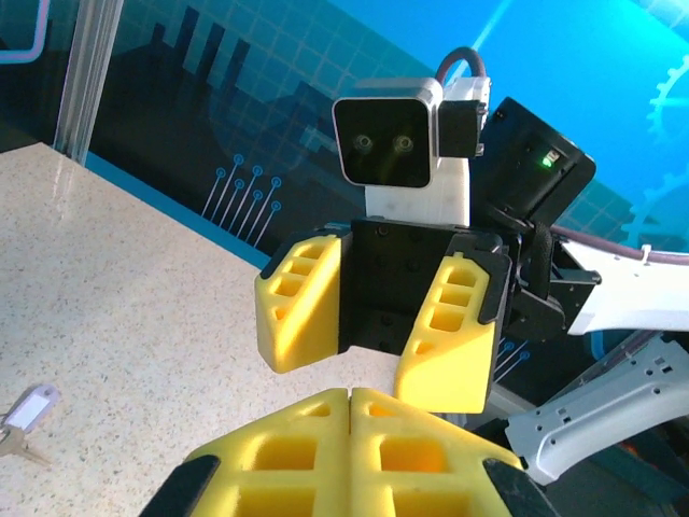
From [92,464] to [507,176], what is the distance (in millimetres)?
422

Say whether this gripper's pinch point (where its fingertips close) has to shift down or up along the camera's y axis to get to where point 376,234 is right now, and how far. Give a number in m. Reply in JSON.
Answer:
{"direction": "up", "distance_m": 0.045}

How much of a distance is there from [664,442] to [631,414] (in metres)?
0.61

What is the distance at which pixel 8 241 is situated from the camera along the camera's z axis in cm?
50.9

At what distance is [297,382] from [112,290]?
10.62 inches

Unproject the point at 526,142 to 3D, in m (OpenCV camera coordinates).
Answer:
(0.102, -0.064, 0.232)

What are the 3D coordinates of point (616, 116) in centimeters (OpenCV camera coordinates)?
(38.0, -19.7, 57.9)

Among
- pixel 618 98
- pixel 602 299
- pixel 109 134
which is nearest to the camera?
pixel 602 299

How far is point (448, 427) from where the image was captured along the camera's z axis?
0.07m

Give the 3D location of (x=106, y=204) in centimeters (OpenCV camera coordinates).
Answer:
(-37.2, -8.4, 64.9)

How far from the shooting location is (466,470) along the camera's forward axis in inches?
2.37

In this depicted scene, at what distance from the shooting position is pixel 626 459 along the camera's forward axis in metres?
0.74

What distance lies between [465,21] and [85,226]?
23.55 inches

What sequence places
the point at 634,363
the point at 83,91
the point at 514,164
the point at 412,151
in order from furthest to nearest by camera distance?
the point at 83,91 > the point at 634,363 > the point at 514,164 > the point at 412,151

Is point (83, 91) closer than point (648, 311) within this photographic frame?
No

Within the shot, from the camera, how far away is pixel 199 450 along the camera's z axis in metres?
0.07

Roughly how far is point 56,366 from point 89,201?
0.30 metres

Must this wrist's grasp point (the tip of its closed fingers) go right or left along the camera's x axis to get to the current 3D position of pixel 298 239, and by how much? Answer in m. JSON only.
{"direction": "left", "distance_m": 0.022}

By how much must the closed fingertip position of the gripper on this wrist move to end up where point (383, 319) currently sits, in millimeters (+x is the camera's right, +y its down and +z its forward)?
(18, -4, 116)

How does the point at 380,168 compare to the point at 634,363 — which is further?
the point at 634,363

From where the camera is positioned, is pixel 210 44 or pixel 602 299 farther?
pixel 210 44

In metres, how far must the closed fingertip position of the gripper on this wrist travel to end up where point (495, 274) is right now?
0.09

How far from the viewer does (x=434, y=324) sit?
0.14 meters

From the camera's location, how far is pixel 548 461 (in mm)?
425

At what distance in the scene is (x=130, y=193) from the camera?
723mm

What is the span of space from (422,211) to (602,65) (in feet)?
1.72

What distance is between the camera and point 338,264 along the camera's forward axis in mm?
187
